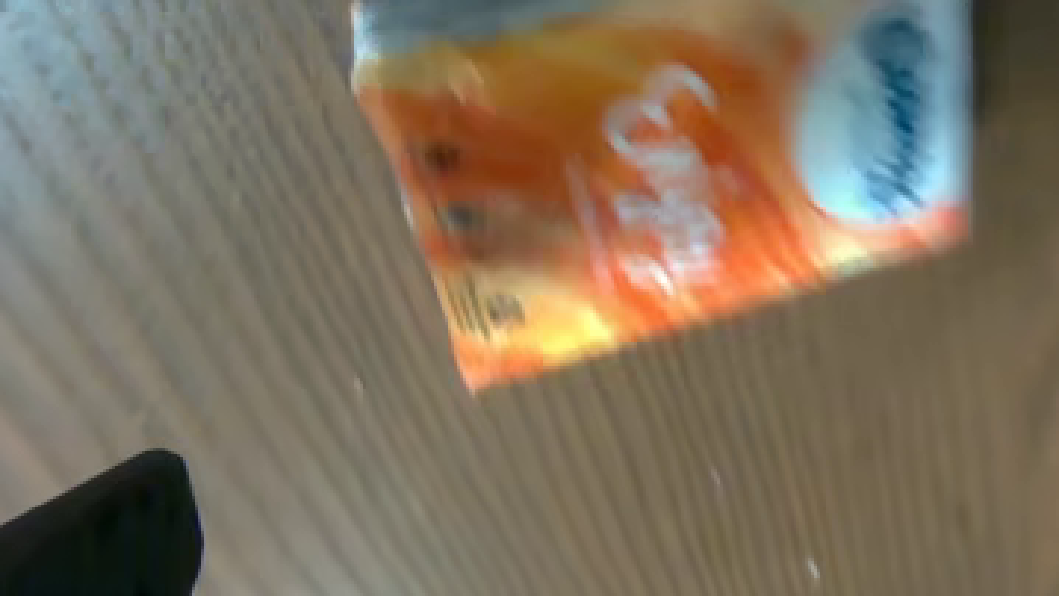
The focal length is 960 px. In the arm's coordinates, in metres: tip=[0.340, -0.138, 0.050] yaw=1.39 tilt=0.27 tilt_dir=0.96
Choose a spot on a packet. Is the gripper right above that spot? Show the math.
Packet: pixel (668, 101)
Where the gripper would land: (579, 308)
Offset right in the image ≈ 0.011 m
Offset up in the image ≈ 0.028 m
Image right, in the arm's axes = (cos(yaw), sin(yaw)) = (cos(1.39), sin(1.39)) = (0.180, 0.984)
Image up, in the arm's axes = (-sin(yaw), cos(yaw)) = (-0.984, 0.180)
Move = offset right × image right + offset up × image up = 0.011 × (0.180, 0.984) + 0.028 × (-0.984, 0.180) = (-0.026, 0.016) m
Target = tip + move = (0.340, -0.138) + (-0.026, 0.016) = (0.314, -0.122) m
Distance to move = √((-0.026)² + 0.016²) = 0.031 m
Lined up (within 0.02 m)? 0.031 ≥ 0.02, so no
